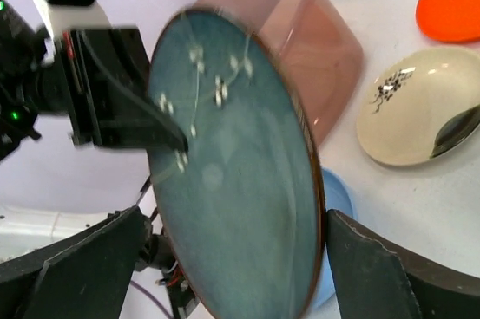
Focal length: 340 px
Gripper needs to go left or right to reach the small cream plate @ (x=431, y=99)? right
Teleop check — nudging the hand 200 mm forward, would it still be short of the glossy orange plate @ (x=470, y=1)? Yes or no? yes
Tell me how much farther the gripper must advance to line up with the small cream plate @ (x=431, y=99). ~233 mm
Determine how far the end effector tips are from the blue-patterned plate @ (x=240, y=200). ~48 mm
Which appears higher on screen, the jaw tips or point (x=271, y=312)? the jaw tips
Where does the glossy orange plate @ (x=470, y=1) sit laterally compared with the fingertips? 263 mm to the right
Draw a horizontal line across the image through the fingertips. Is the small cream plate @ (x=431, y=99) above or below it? above
